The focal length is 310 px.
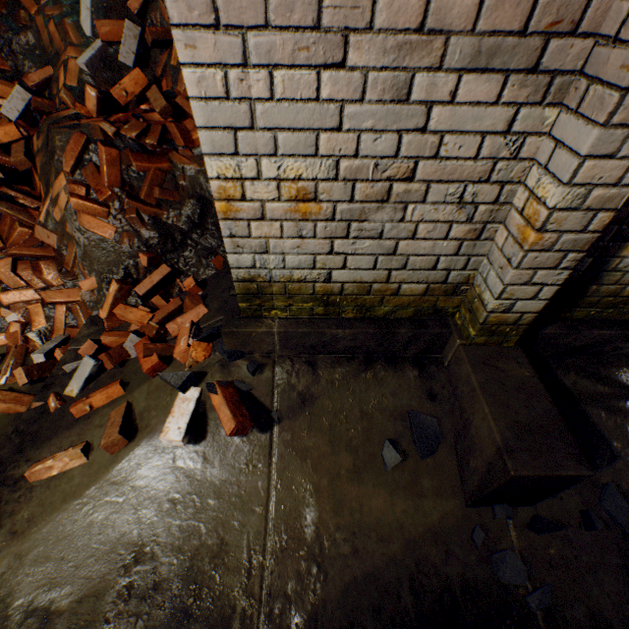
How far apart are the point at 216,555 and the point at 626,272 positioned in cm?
257

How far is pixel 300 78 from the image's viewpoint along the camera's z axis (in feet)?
3.43

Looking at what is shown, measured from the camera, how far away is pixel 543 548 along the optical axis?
159cm

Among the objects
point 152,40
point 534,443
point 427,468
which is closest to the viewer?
point 534,443

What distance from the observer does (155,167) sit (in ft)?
8.37

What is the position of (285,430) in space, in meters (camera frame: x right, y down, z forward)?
(-0.17, 0.68, 1.84)

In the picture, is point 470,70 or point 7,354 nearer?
point 470,70

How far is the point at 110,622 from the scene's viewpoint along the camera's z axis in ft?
4.58

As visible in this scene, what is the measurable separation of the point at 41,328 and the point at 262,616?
263cm

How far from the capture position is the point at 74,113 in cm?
262

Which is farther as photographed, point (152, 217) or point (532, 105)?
point (152, 217)

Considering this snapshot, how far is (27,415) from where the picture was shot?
2059mm

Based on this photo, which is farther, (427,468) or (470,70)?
(427,468)

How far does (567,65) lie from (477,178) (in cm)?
40

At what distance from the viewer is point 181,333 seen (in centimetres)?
221

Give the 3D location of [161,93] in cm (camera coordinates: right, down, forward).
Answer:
(-127, -183, 261)

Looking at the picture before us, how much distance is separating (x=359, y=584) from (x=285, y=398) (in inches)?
37.5

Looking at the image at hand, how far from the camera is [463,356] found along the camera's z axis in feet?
5.64

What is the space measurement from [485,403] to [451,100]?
4.26 ft

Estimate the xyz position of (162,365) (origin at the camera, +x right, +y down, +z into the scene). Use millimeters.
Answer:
(-1011, 337, 2094)

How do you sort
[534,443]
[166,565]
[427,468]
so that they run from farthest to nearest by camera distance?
[427,468] > [166,565] > [534,443]

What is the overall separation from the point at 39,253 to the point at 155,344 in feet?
4.88

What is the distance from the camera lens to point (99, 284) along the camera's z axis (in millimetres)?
2541
